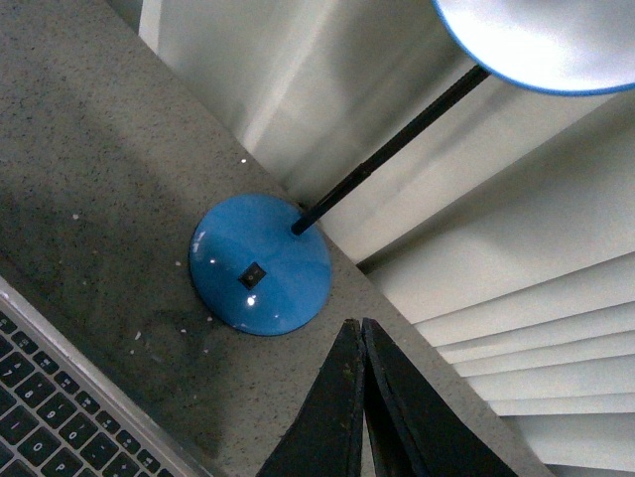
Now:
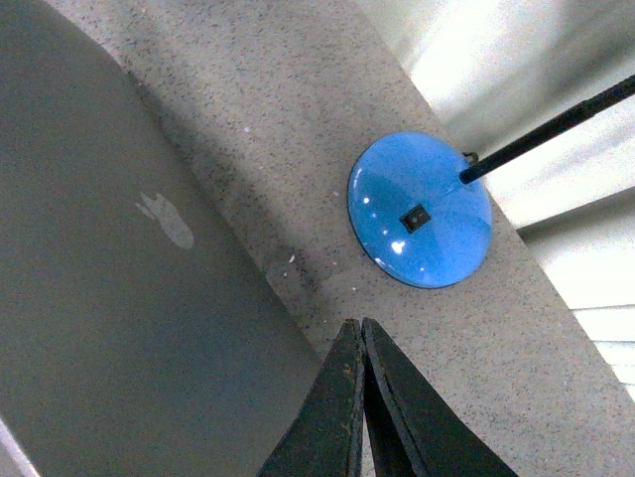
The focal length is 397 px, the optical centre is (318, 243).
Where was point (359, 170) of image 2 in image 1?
[199, 237]
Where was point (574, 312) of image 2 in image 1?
[416, 326]
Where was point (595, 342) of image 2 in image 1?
[437, 347]
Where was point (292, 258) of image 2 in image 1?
[138, 335]
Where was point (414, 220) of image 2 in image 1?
[250, 277]
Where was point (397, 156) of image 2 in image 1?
[232, 219]
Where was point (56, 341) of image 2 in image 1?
out of view
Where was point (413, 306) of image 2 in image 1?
[267, 354]
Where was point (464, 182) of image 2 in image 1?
[297, 233]
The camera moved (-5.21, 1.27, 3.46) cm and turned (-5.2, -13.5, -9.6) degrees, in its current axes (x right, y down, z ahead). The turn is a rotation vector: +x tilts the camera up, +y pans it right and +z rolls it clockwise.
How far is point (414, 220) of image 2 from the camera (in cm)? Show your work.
In image 1: (250, 277)
Lens distortion: small
Without the rotation = (250, 277) rotated by (5.2, 13.5, 9.6) degrees = (342, 237)
Parallax in x = 342 - 414 = -72 px
Pixels from centre = 342 - 318 = 24 px
Depth = (focal length * move right - pixels from centre * move ahead) / parallax = (397 * (-5.21) - 24 * 3.46) / (-72) = (-2068.37 - 83.04) / (-72) = -2151.41 / (-72) = 29.9 cm
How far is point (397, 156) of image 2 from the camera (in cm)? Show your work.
In image 1: (232, 219)
Lens distortion: small
Without the rotation = (232, 219) rotated by (5.2, 13.5, 9.6) degrees = (334, 177)
Parallax in x = 334 - 397 = -63 px
Pixels from centre = 334 - 318 = 16 px
Depth = (focal length * move right - pixels from centre * move ahead) / parallax = (397 * (-5.21) - 16 * 3.46) / (-63) = (-2068.37 - 55.36) / (-63) = -2123.73 / (-63) = 33.7 cm
